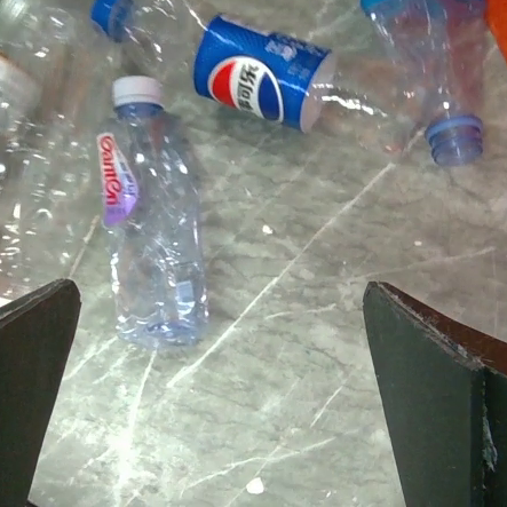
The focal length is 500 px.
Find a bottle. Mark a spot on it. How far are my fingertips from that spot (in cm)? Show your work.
Where the fingertips would meet: at (220, 292), depth ≈ 14.9 cm
Bottle: at (151, 203), depth ≈ 35.0 cm
Ahead = object depth - fingertip depth = 35.0 - 14.9 = 20.1 cm
Right of the fingertips ≈ -5.7 cm
Down from the fingertips ≈ -3.8 cm
Straight-line distance = sqrt(ahead^2 + right^2 + down^2) = sqrt(20.1^2 + (-5.7)^2 + (-3.8)^2) = 21.2 cm
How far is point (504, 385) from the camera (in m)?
0.071
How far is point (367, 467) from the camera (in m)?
0.294
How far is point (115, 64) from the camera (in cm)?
37.9
